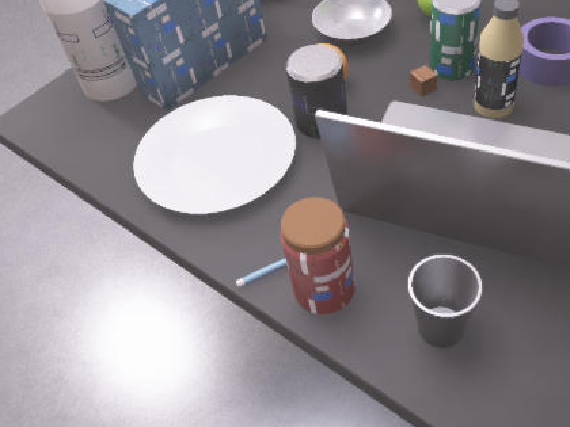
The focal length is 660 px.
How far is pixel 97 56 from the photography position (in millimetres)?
964

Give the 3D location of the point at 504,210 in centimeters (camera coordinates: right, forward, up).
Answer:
(23.0, 67.5, 0.3)

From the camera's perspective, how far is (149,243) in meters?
0.865

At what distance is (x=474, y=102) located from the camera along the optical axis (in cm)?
90.7

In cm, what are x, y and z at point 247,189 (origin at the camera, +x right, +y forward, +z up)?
(-4.7, 85.8, 3.2)

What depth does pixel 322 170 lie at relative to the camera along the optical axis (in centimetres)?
87.5

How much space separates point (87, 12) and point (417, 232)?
53.4 cm

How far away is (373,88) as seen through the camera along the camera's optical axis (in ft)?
3.155

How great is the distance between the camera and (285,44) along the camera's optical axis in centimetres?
105.7

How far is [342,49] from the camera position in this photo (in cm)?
102.9

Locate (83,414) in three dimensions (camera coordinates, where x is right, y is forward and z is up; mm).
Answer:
(-401, 1385, -403)

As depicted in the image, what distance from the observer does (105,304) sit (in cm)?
154.5

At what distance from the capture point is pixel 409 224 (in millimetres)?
784
